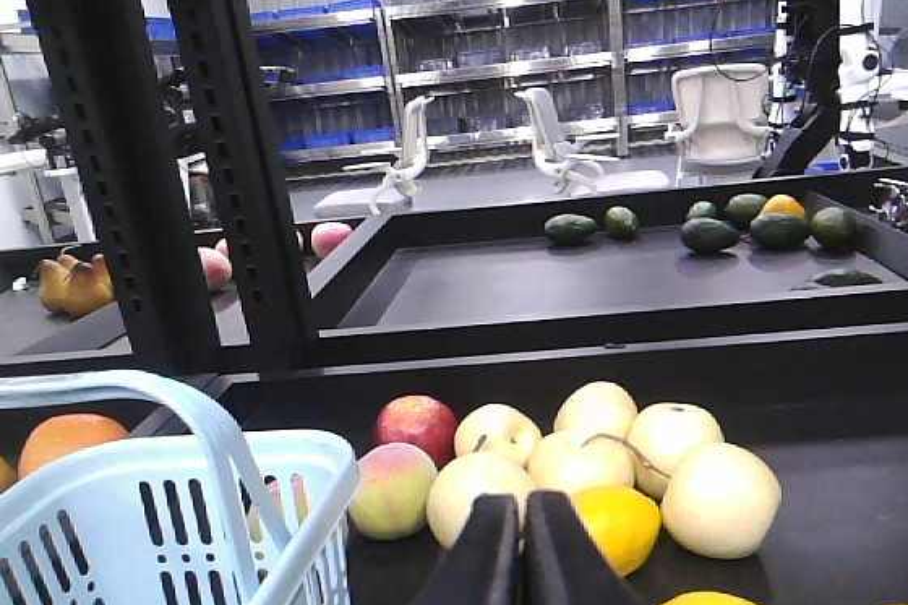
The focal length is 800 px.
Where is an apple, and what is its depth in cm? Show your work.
Pixel: (474, 474)
Opposite edges: (427, 512), (527, 474)
Size in the image = √((527 - 427)² + (512 - 474)²) = 107 px
Real size ≈ 7.9 cm
Distance from the camera = focal length × real size / size in the image = 800 × 7.9 / 107 = 59.1 cm
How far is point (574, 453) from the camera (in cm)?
61.9
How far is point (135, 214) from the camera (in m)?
0.822
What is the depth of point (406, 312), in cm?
121.4
